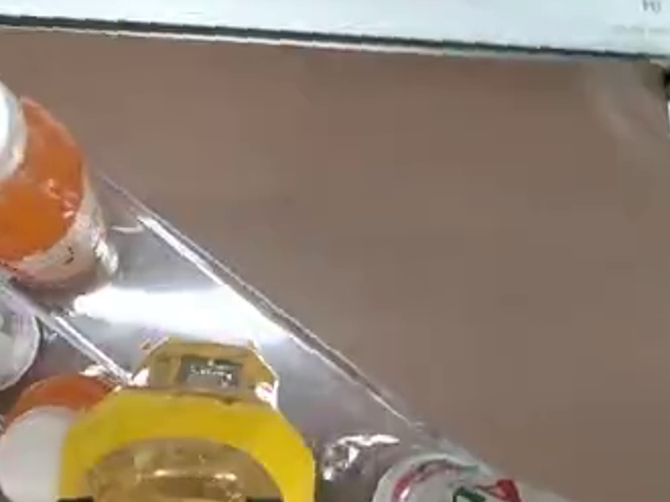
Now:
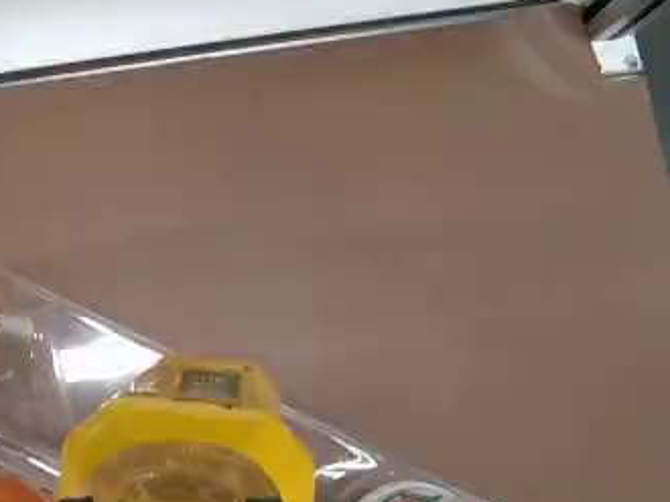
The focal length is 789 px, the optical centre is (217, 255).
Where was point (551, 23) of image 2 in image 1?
[635, 78]
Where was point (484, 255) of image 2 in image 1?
[528, 278]
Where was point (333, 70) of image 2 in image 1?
[425, 81]
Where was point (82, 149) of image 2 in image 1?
[182, 107]
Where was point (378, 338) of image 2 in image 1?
[417, 333]
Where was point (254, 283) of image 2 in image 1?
[315, 261]
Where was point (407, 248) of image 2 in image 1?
[459, 258]
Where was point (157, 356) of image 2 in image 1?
[244, 302]
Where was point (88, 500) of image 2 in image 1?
on the gripper
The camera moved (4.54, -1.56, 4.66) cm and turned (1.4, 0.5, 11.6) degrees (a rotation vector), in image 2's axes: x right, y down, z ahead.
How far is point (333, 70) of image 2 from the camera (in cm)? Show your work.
Same point in image 1: (425, 81)
Lens distortion: small
Corrected for the turn = (425, 81) rotated by (-1.4, -0.5, -11.6) degrees = (380, 64)
Shift in x = 380 − 333 = 47 px
Pixels from centre = 380 − 217 = 163 px
Depth = (focal length × move right − pixels from centre × move ahead) / shift = (789 × 4.54 − 163 × 4.66) / 47 = (3582.06 − 759.58) / 47 = 2822.48 / 47 = 60.1 cm
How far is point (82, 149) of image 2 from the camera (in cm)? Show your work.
Same point in image 1: (182, 107)
Lens distortion: small
Corrected for the turn = (182, 107) rotated by (-1.4, -0.5, -11.6) degrees = (148, 137)
Shift in x = 148 − 82 = 66 px
Pixels from centre = 148 − 217 = -69 px
Depth = (focal length × move right − pixels from centre × move ahead) / shift = (789 × 4.54 − (-69) × 4.66) / 66 = (3582.06 − (-321.54)) / 66 = 3903.6 / 66 = 59.1 cm
